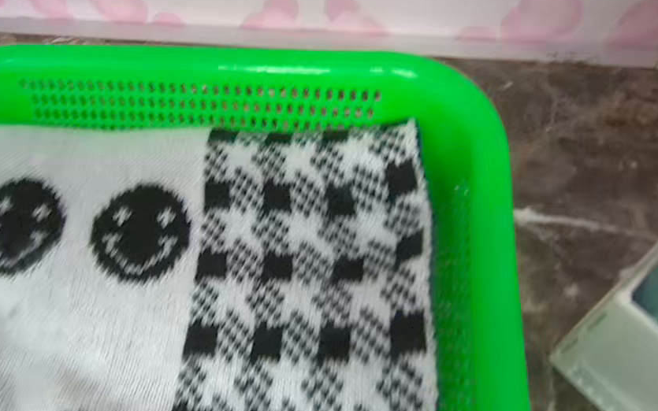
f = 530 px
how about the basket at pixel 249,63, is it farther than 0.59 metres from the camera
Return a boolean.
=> false
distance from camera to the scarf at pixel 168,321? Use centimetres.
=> 28.8
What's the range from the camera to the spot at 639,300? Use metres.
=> 0.262
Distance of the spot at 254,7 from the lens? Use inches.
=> 19.1
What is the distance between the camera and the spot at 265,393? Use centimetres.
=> 26.6
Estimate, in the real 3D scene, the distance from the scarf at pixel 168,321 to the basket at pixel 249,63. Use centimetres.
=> 15.3
